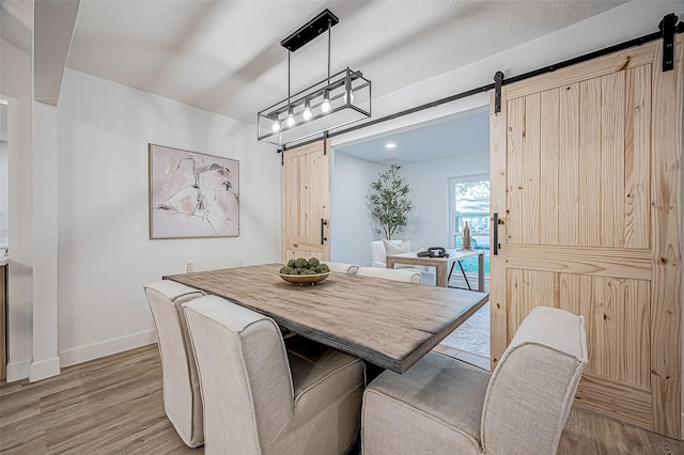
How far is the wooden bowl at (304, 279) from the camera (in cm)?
185.1
